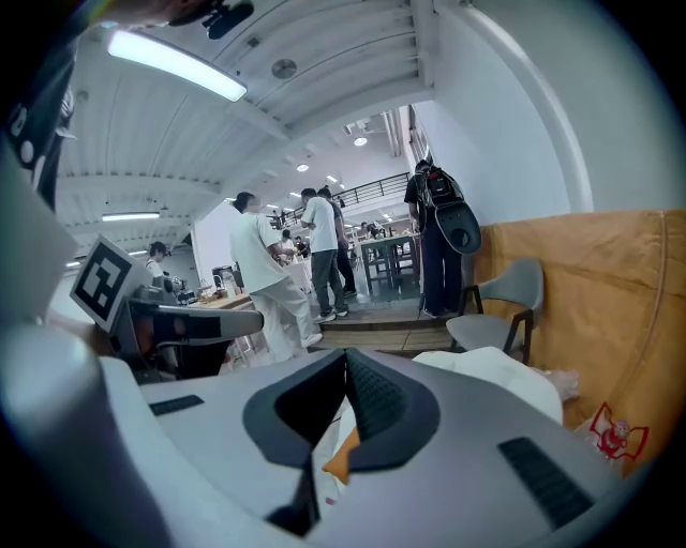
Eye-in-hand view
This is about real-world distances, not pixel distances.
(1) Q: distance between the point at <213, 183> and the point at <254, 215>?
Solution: 2.53 m.
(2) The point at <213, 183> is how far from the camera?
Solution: 2.43 m.
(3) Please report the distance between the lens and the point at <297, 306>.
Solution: 1.54 m.
